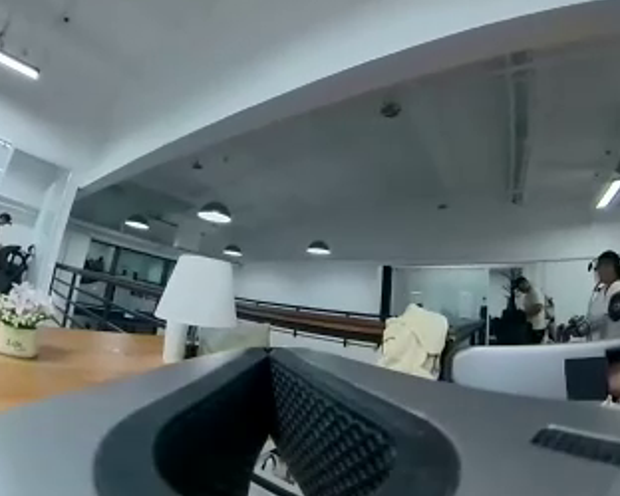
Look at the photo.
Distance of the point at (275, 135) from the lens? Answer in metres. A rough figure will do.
3.8
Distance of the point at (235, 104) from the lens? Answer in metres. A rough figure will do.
1.8
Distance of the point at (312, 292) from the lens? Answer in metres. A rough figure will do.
6.4
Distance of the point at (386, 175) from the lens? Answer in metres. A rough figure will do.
4.7
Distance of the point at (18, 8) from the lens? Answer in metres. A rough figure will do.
1.8
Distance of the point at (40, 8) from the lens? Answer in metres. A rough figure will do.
1.9
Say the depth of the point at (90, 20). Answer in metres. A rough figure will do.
2.2
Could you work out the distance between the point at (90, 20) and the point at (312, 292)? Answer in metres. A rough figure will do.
6.0
